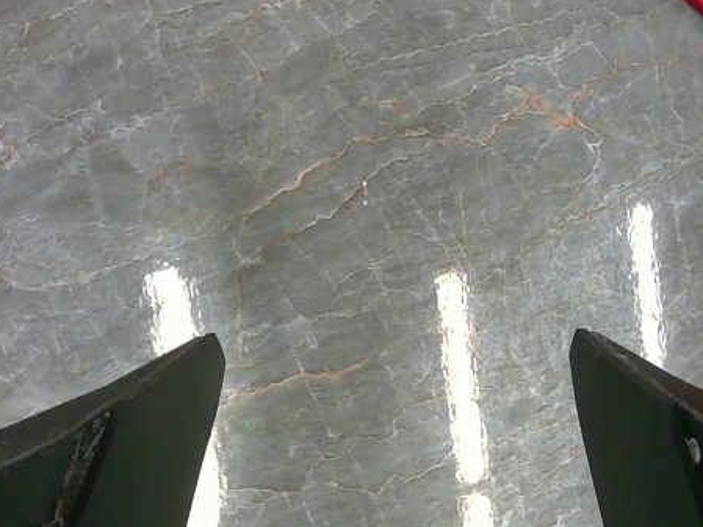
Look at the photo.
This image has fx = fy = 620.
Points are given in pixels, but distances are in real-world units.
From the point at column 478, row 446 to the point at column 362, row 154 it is 165 millimetres.
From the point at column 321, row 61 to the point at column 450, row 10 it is 72 millimetres.
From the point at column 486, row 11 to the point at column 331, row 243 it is 145 millimetres.
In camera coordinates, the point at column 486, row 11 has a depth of 315 millimetres.
